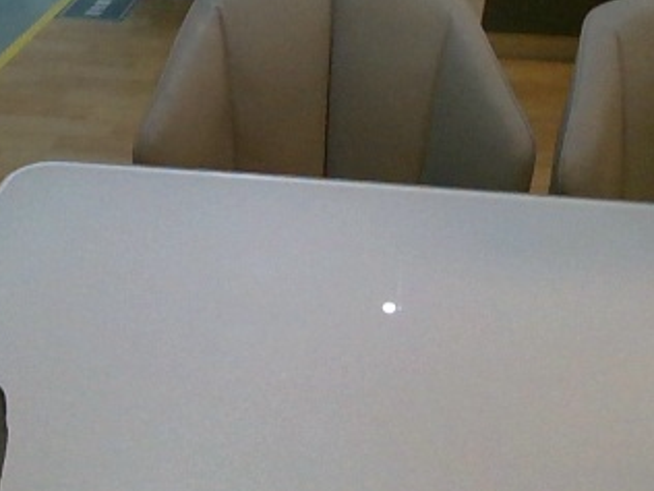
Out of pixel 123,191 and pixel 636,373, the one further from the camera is pixel 123,191.
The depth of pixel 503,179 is 0.907 metres.
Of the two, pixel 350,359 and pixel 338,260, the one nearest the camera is pixel 350,359.
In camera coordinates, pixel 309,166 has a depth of 0.964 metres.
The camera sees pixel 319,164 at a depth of 0.966 metres.
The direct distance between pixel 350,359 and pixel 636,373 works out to 0.216 metres.
